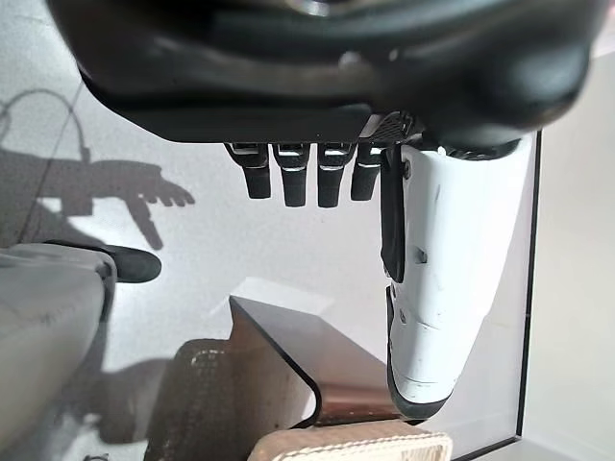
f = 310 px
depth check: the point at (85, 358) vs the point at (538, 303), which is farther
The point at (538, 303).
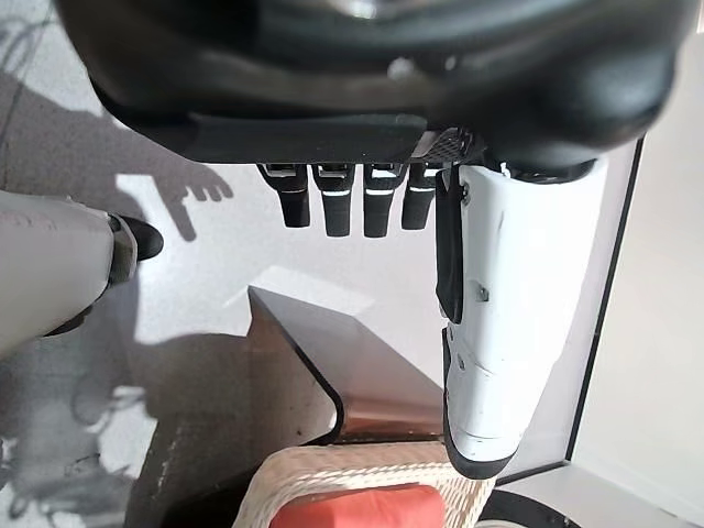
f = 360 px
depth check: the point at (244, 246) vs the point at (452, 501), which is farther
The point at (244, 246).
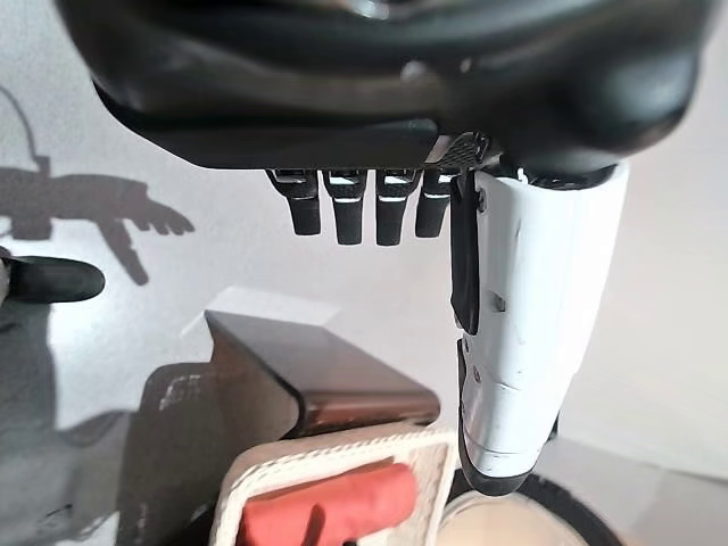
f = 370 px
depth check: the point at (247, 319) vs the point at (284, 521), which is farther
The point at (247, 319).
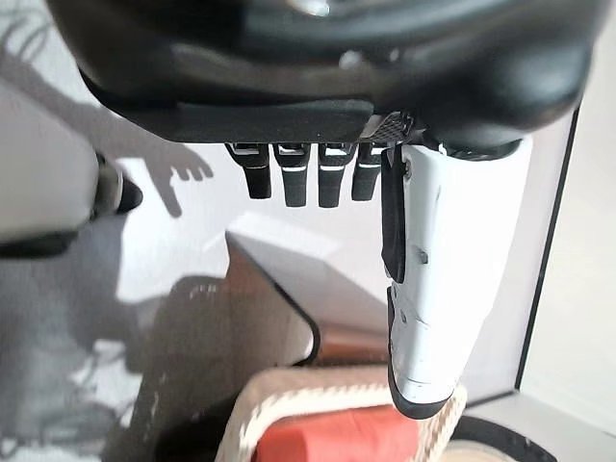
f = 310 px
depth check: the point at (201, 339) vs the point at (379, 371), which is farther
The point at (201, 339).
